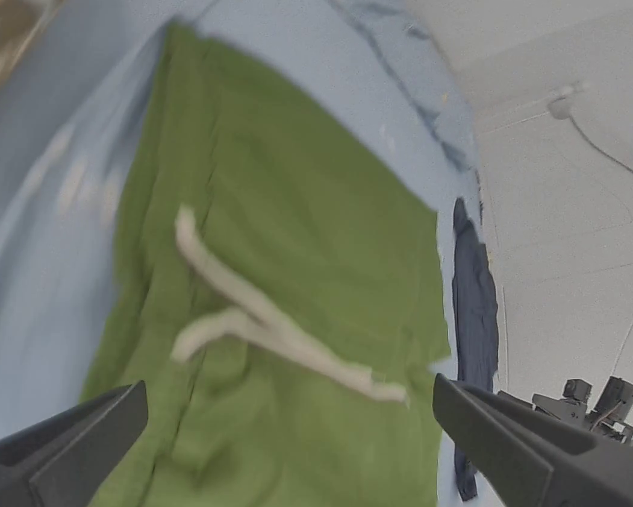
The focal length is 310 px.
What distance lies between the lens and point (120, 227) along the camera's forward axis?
13.2 cm

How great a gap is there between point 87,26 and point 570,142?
4.536 ft

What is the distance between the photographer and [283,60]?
28.3 cm

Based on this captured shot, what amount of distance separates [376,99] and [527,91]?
1203 mm

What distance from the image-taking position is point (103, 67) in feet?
0.447

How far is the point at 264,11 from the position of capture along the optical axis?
0.273 m

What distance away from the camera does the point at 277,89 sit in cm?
24.3

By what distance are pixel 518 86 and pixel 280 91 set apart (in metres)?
1.533

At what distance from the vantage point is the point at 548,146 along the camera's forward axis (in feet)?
3.268

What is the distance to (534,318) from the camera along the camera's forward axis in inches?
33.76

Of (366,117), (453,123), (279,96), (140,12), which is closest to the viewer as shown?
(140,12)

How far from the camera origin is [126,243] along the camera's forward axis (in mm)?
132

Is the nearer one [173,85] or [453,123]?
[173,85]

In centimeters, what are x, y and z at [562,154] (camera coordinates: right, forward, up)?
(91.4, 95.2, 34.4)

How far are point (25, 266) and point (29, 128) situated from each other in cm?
6.6

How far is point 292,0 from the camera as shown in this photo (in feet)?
1.073

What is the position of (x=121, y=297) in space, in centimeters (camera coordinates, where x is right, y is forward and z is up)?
(-8.8, 12.7, -2.1)

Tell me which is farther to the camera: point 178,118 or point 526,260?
point 526,260

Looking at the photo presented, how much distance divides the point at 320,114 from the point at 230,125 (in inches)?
4.89

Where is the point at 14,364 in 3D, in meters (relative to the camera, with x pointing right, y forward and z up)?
(-0.124, 0.092, -0.049)

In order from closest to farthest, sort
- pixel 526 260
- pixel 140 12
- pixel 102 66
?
pixel 102 66
pixel 140 12
pixel 526 260

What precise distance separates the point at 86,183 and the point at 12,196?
36 millimetres

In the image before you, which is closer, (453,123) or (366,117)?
(366,117)
